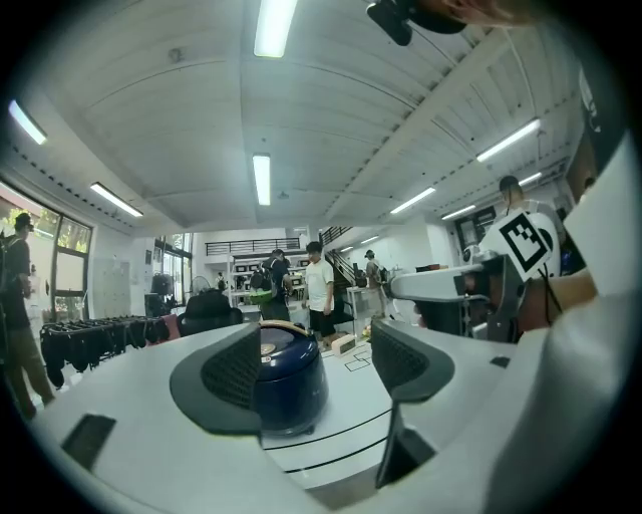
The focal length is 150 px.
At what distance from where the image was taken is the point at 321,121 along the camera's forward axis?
1.427 meters

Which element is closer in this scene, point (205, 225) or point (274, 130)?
point (274, 130)

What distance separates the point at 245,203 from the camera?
2865mm

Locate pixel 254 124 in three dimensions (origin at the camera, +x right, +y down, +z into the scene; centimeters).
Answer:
(-72.1, -140.4, 130.8)

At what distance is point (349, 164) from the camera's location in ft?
7.316

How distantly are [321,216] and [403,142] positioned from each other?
2.858 meters

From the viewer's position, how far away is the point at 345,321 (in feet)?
7.686

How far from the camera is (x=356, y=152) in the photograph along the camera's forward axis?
1971mm

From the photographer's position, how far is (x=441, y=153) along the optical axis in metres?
1.887

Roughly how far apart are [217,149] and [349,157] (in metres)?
1.853

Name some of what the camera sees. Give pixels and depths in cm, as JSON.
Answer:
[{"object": "cooker", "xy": [293, 380], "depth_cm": 25.2}]

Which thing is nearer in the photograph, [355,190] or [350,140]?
[350,140]

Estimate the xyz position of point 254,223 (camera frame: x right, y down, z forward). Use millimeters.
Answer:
(-1648, -712, 3623)

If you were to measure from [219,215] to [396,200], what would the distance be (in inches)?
173.53

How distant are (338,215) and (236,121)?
11.730 feet

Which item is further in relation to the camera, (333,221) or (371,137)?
(333,221)

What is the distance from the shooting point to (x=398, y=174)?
2.528 metres

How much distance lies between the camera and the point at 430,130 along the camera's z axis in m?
1.465
